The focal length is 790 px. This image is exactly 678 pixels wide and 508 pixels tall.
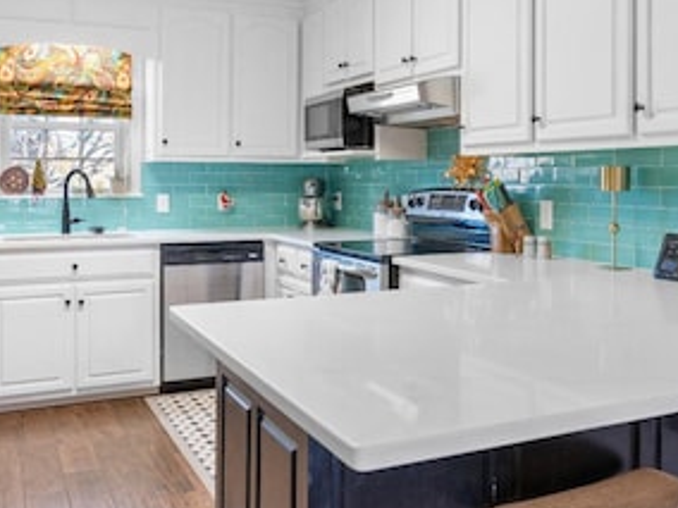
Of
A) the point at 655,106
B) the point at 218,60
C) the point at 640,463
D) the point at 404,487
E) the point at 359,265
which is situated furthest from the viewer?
the point at 218,60

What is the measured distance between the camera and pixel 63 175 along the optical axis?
458 cm

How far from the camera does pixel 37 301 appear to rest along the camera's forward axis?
4006 millimetres

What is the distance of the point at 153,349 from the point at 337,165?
1.73m

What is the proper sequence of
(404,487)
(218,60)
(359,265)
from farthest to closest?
(218,60), (359,265), (404,487)

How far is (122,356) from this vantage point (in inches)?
166

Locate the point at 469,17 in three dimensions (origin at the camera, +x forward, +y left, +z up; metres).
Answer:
(3.13, -0.53, 0.96)

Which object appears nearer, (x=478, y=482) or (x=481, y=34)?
(x=478, y=482)

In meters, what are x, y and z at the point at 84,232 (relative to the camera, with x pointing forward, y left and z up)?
(4.53, 1.45, 0.13)

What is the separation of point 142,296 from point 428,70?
6.38 feet

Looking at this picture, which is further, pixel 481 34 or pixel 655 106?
pixel 481 34

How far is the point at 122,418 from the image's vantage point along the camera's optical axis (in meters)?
3.98

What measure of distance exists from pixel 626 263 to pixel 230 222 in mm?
2753

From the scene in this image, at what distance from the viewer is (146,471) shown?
329 centimetres

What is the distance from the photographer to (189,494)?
306 centimetres

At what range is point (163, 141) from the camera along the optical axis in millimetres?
4500

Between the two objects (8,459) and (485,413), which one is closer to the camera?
(485,413)

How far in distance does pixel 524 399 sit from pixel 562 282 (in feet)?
4.36

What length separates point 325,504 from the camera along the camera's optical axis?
1400 millimetres

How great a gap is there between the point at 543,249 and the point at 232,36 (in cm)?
240

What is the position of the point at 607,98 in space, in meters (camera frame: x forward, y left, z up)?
(2.46, -0.85, 0.49)

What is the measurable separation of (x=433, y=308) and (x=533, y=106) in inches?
45.1

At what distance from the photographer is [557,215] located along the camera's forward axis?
10.6 feet
